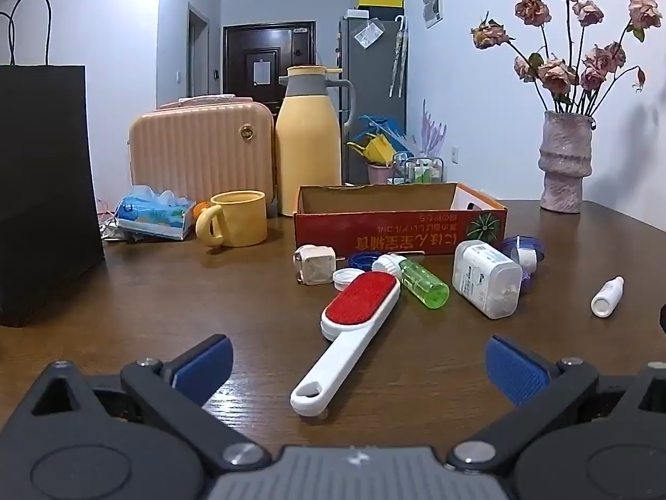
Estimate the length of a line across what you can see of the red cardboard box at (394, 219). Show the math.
True size ≈ 32.4 cm
Edges: (294, 222), (505, 217)
Size in pixels = √((505 - 294)² + (222 - 217)²) = 211 px
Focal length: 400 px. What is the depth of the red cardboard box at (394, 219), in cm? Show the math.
Distance = focal length × true size / size in pixels = 400 × 32.4 / 211 = 61.4 cm
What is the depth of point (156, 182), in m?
0.738
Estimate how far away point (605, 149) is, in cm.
95.8
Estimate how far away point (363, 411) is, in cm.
28.5
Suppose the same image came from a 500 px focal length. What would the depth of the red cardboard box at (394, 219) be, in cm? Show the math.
Distance = focal length × true size / size in pixels = 500 × 32.4 / 211 = 76.8 cm
